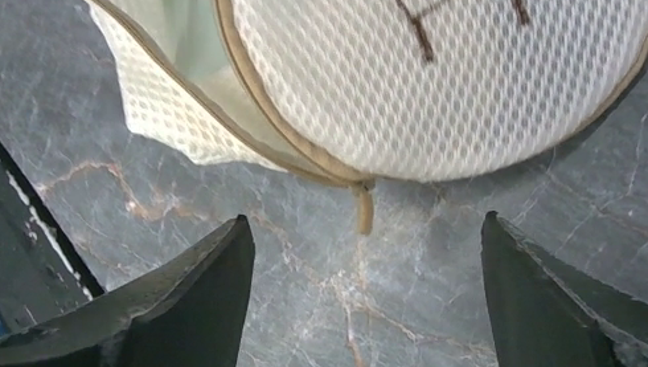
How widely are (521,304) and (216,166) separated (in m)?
0.208

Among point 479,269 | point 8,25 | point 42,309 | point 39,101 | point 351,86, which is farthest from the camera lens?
point 8,25

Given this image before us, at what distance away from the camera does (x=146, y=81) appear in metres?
0.228

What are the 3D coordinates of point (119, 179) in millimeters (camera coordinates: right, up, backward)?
(-110, 2, -322)

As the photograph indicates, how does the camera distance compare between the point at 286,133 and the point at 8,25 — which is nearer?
the point at 286,133

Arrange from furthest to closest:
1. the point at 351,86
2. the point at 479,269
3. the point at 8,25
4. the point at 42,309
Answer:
the point at 8,25 → the point at 42,309 → the point at 479,269 → the point at 351,86

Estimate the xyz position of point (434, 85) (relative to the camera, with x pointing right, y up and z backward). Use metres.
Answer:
(0.040, 0.035, -0.200)

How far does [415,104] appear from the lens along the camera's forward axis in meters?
0.202

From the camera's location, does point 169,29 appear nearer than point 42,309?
Yes

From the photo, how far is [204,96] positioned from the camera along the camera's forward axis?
22.1cm

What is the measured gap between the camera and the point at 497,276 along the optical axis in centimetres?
12.9

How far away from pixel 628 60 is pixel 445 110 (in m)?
0.071

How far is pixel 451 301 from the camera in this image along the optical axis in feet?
0.752

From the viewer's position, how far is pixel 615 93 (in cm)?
20.4

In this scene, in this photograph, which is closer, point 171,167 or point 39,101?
point 171,167

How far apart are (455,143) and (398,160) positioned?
0.022 m

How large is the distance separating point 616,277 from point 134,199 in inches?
9.38

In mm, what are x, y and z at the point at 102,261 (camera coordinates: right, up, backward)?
(-118, -42, -320)

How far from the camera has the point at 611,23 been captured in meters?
0.195

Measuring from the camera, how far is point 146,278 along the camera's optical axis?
0.347 feet

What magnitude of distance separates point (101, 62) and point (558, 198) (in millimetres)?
265

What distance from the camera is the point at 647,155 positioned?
20.1 cm

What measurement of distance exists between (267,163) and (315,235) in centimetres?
5.4
